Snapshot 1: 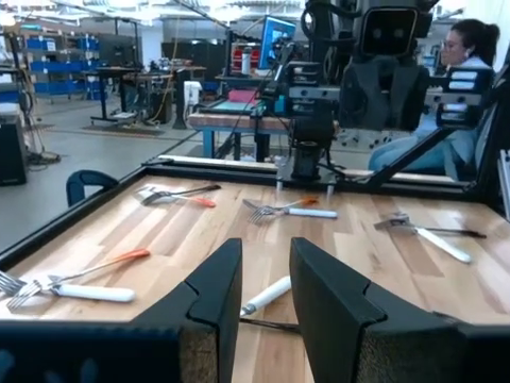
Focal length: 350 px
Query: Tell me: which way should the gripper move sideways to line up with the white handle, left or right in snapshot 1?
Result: Left
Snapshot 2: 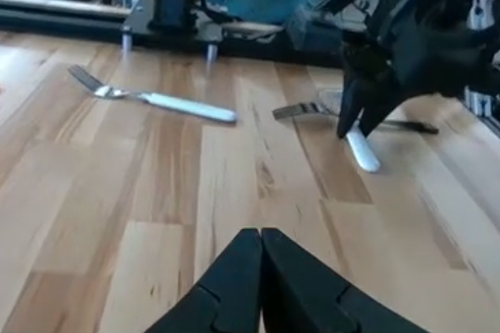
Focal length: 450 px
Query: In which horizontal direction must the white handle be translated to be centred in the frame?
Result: Left
